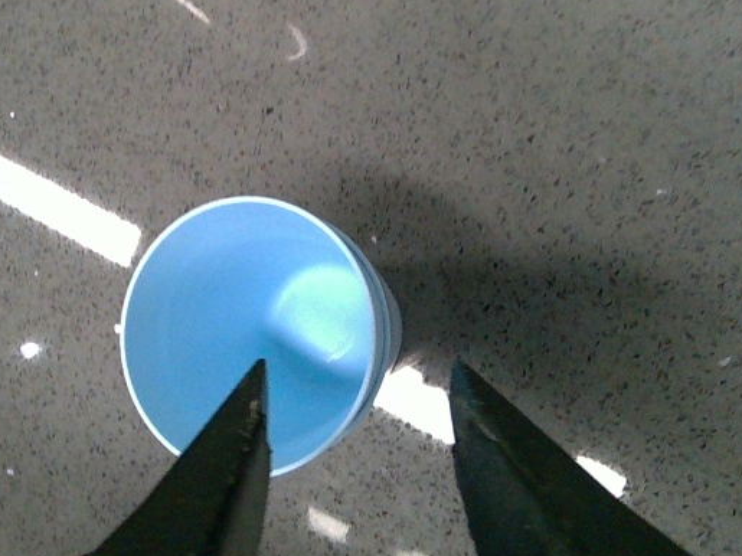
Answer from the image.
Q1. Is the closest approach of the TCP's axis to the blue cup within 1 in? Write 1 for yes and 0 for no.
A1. 0

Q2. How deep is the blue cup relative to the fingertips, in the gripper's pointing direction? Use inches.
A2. Roughly 3.3 in

